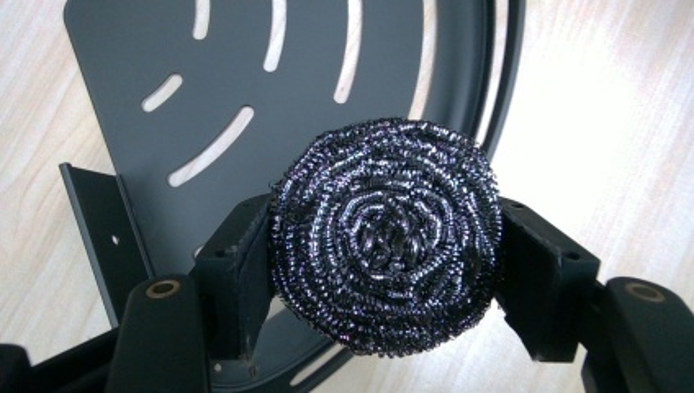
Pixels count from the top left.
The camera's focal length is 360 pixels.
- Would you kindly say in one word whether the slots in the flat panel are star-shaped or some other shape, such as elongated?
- Elongated
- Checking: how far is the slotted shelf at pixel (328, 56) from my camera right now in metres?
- Around 0.187 meters
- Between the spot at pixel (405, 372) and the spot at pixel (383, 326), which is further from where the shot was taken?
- The spot at pixel (405, 372)
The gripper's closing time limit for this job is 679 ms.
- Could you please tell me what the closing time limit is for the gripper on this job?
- 679 ms
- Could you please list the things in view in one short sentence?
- A round metallic scrubber, a dark slotted panel and two black gripper fingers are in view.
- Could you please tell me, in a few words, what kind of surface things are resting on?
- A light wood-grain surface
